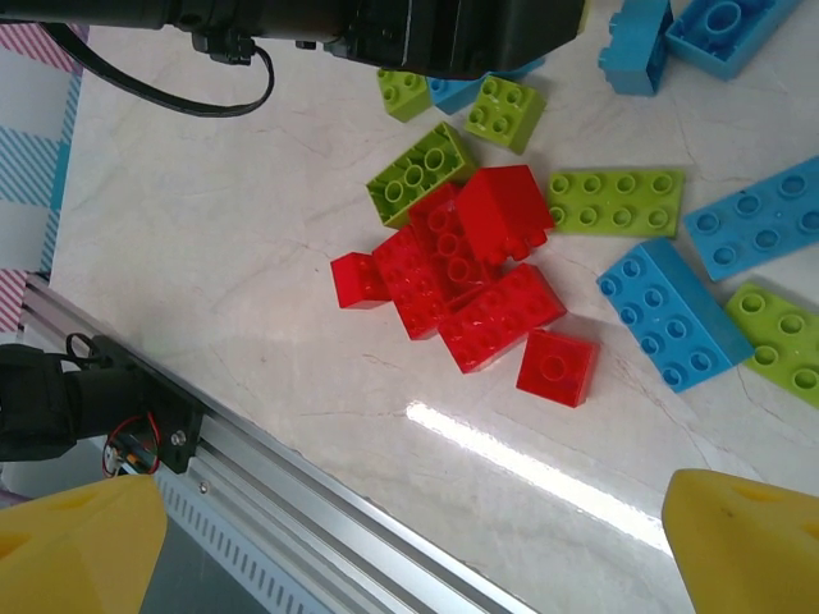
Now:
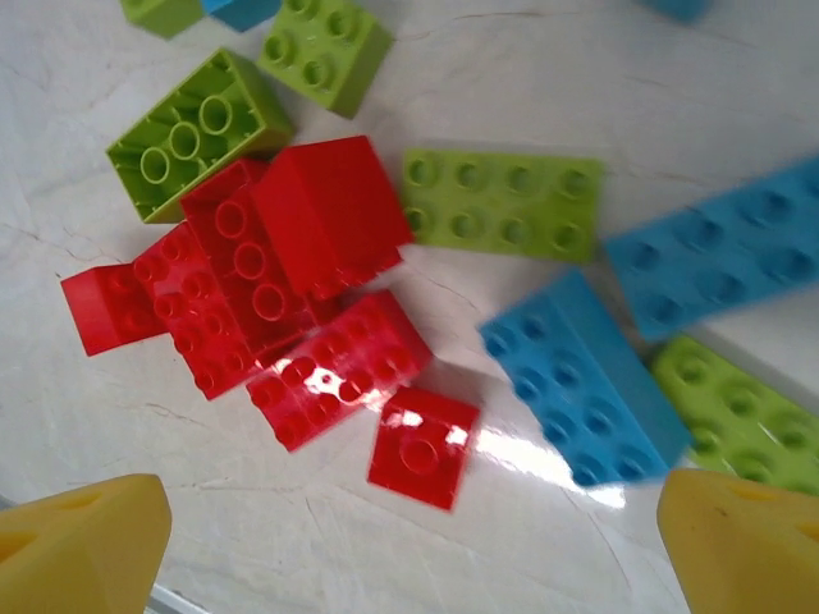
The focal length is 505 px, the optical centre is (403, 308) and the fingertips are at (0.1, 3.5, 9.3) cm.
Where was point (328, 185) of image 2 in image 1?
[503, 189]
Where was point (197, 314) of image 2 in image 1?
[410, 281]
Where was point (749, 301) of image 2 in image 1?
[785, 248]
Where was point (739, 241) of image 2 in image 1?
[773, 208]
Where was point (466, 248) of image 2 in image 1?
[590, 233]
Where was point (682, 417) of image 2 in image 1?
[748, 339]
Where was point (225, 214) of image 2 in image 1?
[435, 217]
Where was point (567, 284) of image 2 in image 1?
[656, 243]
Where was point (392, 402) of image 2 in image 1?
[536, 331]
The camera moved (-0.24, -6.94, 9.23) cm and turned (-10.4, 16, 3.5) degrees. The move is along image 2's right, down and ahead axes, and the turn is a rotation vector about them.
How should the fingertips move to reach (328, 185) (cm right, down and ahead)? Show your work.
Same point in image 1: (503, 189)
Lens distortion: small
Corrected for the turn = (503, 189) rotated by (10.4, -16, -3.5) degrees = (351, 87)
Parallax in y = 87 - 185 = -98 px
Pixels from centre = 87 - 308 = -221 px
Depth = (focal length · move down - pixels from centre · move ahead) / parallax = (505 · (-6.94) - (-221) · 9.23) / (-98) = (-3504.7 - (-2039.83)) / (-98) = -1464.87 / (-98) = 14.9 cm
Right of the camera = (x - centre x) · depth / focal length = (328 - 403) · 14.9 / 505 = -2.2 cm
Down from the camera = (y - centre y) · depth / focal length = (185 - 308) · 14.9 / 505 = -3.6 cm
Offset = (right, down, depth) - fingertips = (-2.2, -3.6, 14.9) - (0.1, 3.5, 9.3) = (-2.3, -7.1, 5.6) cm
Is that point where the fingertips would close? no
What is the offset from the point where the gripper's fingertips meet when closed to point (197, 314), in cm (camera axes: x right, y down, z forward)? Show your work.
Same point in image 1: (410, 281)
Lens distortion: small
Corrected for the turn = (410, 281) rotated by (10.4, -16, -3.5) degrees = (259, 188)
Parallax in y = 188 - 314 = -126 px
Pixels from centre = 188 - 308 = -120 px
Depth = (focal length · move down - pixels from centre · move ahead) / parallax = (505 · (-6.94) - (-120) · 9.23) / (-126) = (-3504.7 - (-1107.6)) / (-126) = -2397.1 / (-126) = 19.0 cm
Right of the camera = (x - centre x) · depth / focal length = (197 - 403) · 19.0 / 505 = -7.8 cm
Down from the camera = (y - centre y) · depth / focal length = (314 - 308) · 19.0 / 505 = 0.2 cm
Offset = (right, down, depth) - fingertips = (-7.8, 0.2, 19.0) - (0.1, 3.5, 9.3) = (-7.9, -3.3, 9.7) cm
Is that point where the fingertips would close? no
